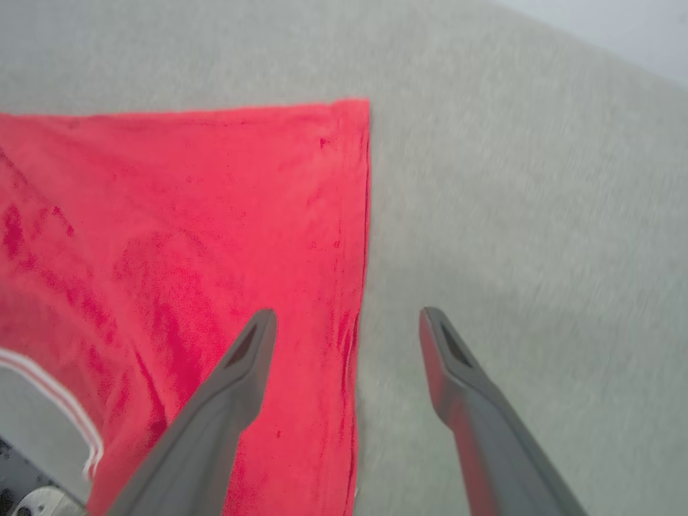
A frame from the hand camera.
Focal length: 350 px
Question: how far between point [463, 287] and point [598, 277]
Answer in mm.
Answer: Somewhere around 91mm.

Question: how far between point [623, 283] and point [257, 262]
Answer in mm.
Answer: Somewhere around 245mm.

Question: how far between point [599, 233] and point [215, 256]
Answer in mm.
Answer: Somewhere around 262mm.

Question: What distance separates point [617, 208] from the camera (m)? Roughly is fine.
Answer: Its depth is about 0.25m.

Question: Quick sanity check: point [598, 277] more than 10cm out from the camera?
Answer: Yes

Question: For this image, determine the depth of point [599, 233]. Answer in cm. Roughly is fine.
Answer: Roughly 24cm from the viewpoint.

